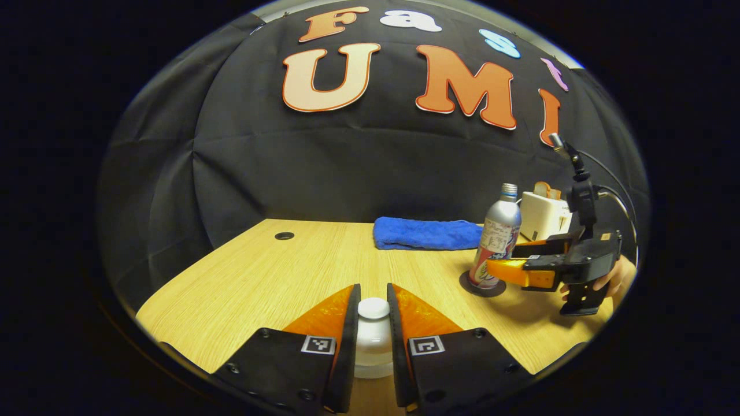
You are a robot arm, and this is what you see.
Prompt: Nearer to camera: the spot at pixel (320, 244), or the spot at pixel (482, 241)?
Response: The spot at pixel (482, 241) sits closer.

Prompt: Figure out whether the spot at pixel (415, 93) or the spot at pixel (494, 214) is nearer the camera.
Response: The spot at pixel (494, 214) is the nearer one.

Prompt: What distance is the spot at pixel (335, 323) from the camera at, in centimeters? A rough figure will do.
Response: It's roughly 9 centimetres from the lens.

Prompt: Depth to the spot at pixel (345, 257), please. Answer in centimeters. A rough figure will do.
Response: 39 centimetres, roughly.

Prompt: the depth at the spot at pixel (243, 132), in centimeters? A rough figure will do.
Response: Roughly 43 centimetres.

Prompt: Find the real distance, not the image one, between the spot at pixel (415, 93) and the spot at pixel (494, 214). Answer in centimeters. A rough figure will do.
Response: Approximately 43 centimetres.

